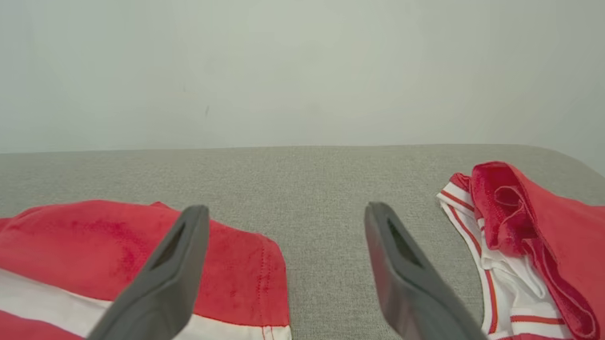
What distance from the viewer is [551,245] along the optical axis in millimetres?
233

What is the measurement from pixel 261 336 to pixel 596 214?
255mm

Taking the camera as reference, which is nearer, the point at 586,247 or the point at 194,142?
the point at 586,247

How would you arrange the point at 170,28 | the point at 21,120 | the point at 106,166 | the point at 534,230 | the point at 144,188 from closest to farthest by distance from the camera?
1. the point at 534,230
2. the point at 144,188
3. the point at 106,166
4. the point at 170,28
5. the point at 21,120

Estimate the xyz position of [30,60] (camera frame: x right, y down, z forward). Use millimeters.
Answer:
(-448, -181, 643)

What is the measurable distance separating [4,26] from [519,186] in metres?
0.759

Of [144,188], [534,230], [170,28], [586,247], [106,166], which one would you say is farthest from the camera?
[170,28]

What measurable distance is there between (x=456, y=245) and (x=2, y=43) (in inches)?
29.23

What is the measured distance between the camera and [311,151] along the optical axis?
0.476 meters

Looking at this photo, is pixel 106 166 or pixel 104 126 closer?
pixel 106 166

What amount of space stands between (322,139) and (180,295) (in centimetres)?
61.4

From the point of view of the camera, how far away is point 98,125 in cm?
68.6

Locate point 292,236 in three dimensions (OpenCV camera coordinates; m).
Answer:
(-0.008, 0.053, 0.309)

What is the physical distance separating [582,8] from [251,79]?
1.698 feet

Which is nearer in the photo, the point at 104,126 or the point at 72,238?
the point at 72,238

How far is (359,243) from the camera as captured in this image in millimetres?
298

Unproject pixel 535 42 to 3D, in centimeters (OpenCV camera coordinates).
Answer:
(36.4, -19.8, 61.5)

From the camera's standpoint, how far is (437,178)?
397mm

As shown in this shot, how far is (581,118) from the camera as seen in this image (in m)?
0.661

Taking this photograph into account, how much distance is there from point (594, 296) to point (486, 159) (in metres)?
0.275

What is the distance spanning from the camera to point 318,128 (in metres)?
0.679

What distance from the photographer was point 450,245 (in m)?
0.296

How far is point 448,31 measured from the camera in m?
0.612
